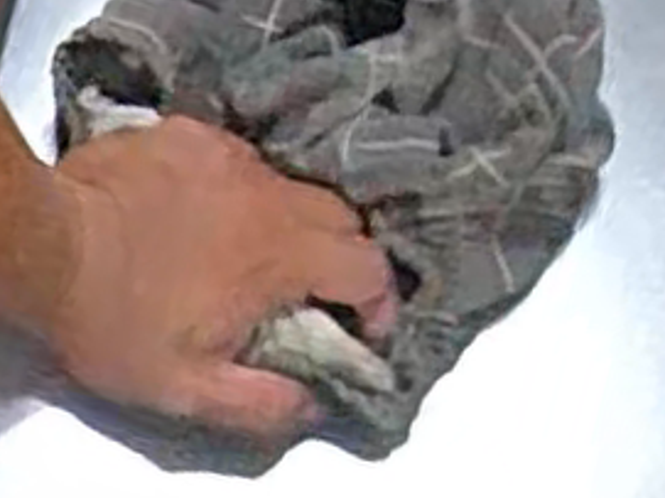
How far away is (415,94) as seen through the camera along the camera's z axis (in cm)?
58.7

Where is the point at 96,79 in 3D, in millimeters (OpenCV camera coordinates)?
(-92, -66, 603)

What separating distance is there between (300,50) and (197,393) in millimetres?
143

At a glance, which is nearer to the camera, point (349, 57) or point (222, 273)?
point (222, 273)

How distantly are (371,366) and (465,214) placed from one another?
0.215ft

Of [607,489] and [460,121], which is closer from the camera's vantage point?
[460,121]

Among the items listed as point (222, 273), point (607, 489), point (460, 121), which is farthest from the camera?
point (607, 489)

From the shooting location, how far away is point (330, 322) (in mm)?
561

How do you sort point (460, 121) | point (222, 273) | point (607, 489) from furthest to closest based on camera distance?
point (607, 489), point (460, 121), point (222, 273)

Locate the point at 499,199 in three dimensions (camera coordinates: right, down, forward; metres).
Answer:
(0.060, -0.018, 0.582)

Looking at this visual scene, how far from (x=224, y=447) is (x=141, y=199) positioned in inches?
3.69

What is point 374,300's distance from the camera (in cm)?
56.8

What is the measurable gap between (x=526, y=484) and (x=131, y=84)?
25.52 inches

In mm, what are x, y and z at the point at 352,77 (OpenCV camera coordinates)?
(7, -64, 586)

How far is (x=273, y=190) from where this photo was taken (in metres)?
0.563

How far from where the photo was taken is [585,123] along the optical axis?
604 mm

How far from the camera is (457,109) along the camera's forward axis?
23.26 inches

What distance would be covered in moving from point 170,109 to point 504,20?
5.20 inches

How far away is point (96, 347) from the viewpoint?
0.534 meters

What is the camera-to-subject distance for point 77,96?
0.599m

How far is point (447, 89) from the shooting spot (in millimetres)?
593

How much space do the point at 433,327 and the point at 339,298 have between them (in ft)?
0.130
